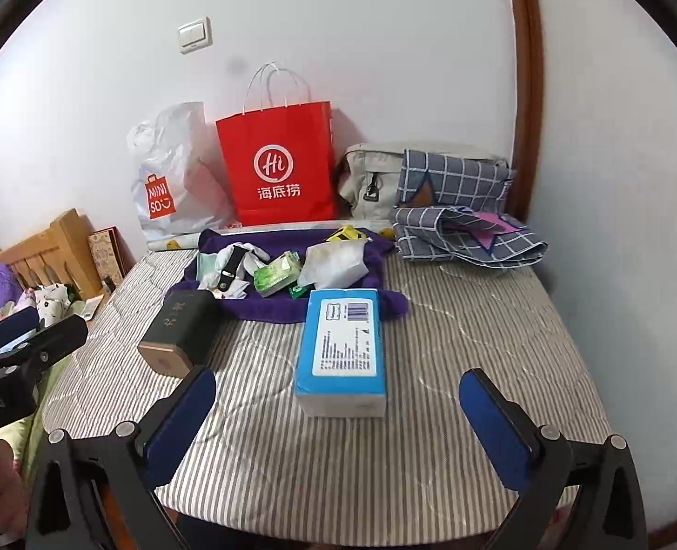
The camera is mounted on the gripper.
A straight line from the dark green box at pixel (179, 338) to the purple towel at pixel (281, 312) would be 5.9 in long.
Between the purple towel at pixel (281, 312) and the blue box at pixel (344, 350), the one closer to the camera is the blue box.
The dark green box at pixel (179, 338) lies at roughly 12.4 in from the camera.
